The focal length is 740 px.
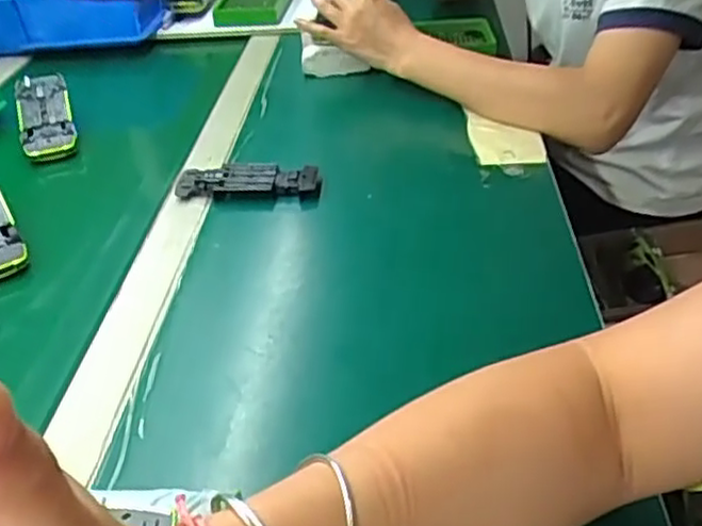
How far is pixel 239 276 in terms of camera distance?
0.558 meters

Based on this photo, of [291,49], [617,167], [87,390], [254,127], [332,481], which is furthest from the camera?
[291,49]

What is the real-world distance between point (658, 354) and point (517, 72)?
1.468 feet

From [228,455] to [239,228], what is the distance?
243mm

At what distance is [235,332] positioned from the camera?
0.500 m

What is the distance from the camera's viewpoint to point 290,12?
119.7cm

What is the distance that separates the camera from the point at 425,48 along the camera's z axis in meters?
0.766

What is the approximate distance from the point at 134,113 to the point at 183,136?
0.104m

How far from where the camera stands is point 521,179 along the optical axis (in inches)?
25.60

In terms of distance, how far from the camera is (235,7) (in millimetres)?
1024

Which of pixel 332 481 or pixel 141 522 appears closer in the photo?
pixel 332 481

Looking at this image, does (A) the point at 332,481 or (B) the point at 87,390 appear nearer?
(A) the point at 332,481

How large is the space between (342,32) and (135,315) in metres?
0.404

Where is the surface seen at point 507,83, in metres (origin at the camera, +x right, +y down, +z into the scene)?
(0.145, -0.167, 0.696)

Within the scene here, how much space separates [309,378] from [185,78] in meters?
0.738

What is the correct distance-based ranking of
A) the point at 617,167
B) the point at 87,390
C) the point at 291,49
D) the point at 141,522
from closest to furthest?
the point at 141,522, the point at 87,390, the point at 617,167, the point at 291,49

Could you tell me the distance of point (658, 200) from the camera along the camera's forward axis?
913mm

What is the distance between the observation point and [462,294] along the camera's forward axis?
54.7cm

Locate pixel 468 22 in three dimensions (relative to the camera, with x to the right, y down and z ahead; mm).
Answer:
(142, -293, 912)

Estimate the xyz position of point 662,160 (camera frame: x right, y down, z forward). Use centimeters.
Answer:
(36.8, -12.2, 90.0)

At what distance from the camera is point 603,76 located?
2.171 ft

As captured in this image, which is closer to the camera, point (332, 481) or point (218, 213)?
point (332, 481)

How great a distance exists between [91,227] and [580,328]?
0.522m
